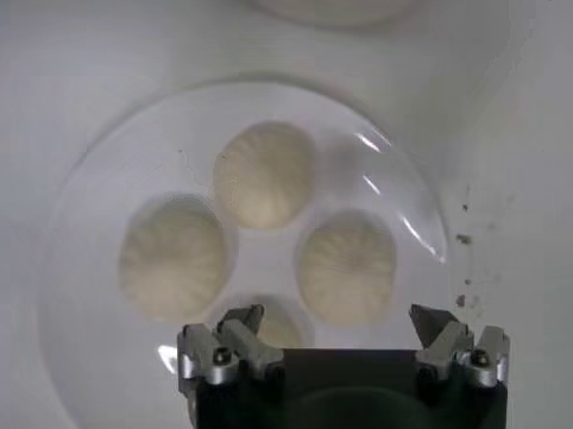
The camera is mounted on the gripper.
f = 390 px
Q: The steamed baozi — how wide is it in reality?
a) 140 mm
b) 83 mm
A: b
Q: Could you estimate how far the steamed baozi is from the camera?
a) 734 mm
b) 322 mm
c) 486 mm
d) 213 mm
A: b
